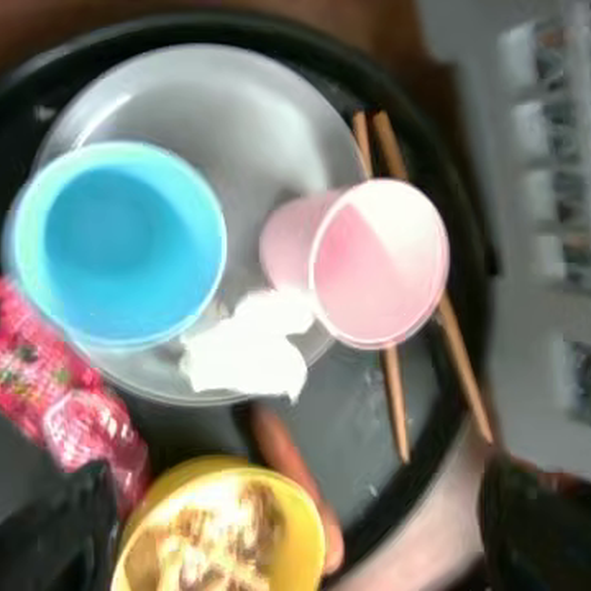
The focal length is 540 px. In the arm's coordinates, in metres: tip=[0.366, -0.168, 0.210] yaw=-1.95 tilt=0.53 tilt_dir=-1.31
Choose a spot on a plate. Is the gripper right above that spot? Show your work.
Plate: pixel (266, 122)
Going straight down, the gripper lands at: (163, 340)
Gap right in the picture ~ 0.077 m
Gap up in the picture ~ 0.099 m
Picture right, in the arm's axes = (cos(yaw), sin(yaw)) = (cos(-1.95), sin(-1.95)) = (-0.370, -0.929)
Picture up, in the arm's axes = (-sin(yaw), cos(yaw)) = (0.929, -0.370)
Move = gap right * picture right + gap up * picture up = 0.077 * (-0.370, -0.929) + 0.099 * (0.929, -0.370) = (0.063, -0.108) m
New position = tip + move = (0.366, -0.168) + (0.063, -0.108) = (0.429, -0.276) m
Distance to move = sqrt(0.063**2 + (-0.108)**2) = 0.125 m
Lined up (within 0.02 m)? 0.125 >= 0.02, so no
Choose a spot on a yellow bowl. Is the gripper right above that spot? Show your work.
Yellow bowl: pixel (214, 529)
Going straight down, the gripper lands at: (163, 340)
Gap right in the picture ~ 0.039 m
Gap up in the picture ~ -0.133 m
Picture right, in the arm's axes = (cos(yaw), sin(yaw)) = (cos(-1.95), sin(-1.95)) = (-0.370, -0.929)
Picture up, in the arm's axes = (-sin(yaw), cos(yaw)) = (0.929, -0.370)
Move = gap right * picture right + gap up * picture up = 0.039 * (-0.370, -0.929) + (-0.133) * (0.929, -0.370) = (-0.138, 0.013) m
New position = tip + move = (0.366, -0.168) + (-0.138, 0.013) = (0.228, -0.155) m
Distance to move = sqrt((-0.138)**2 + 0.013**2) = 0.139 m
Lined up (within 0.02 m)? 0.139 >= 0.02, so no
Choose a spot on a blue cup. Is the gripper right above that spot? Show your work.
Blue cup: pixel (117, 243)
Going straight down, the gripper lands at: (163, 340)
Gap right in the picture ~ -0.008 m
Gap up in the picture ~ 0.033 m
Picture right, in the arm's axes = (cos(yaw), sin(yaw)) = (cos(-1.95), sin(-1.95)) = (-0.370, -0.929)
Picture up, in the arm's axes = (-sin(yaw), cos(yaw)) = (0.929, -0.370)
Move = gap right * picture right + gap up * picture up = -0.008 * (-0.370, -0.929) + 0.033 * (0.929, -0.370) = (0.034, -0.005) m
New position = tip + move = (0.366, -0.168) + (0.034, -0.005) = (0.400, -0.173) m
Distance to move = sqrt(0.034**2 + (-0.005)**2) = 0.034 m
Lined up (within 0.02 m)? 0.034 >= 0.02, so no
